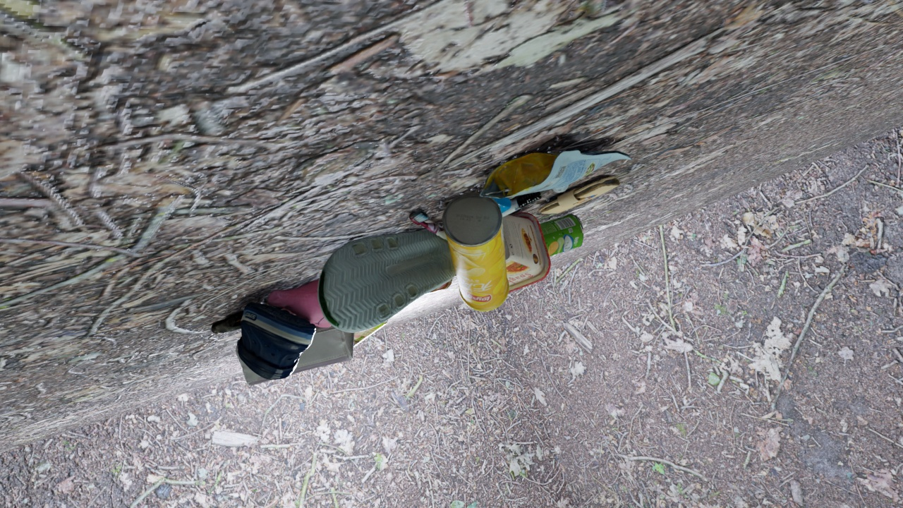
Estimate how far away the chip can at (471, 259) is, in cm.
82.2
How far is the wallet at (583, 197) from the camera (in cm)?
101.7
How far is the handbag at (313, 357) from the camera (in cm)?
121.5
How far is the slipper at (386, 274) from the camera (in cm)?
82.9
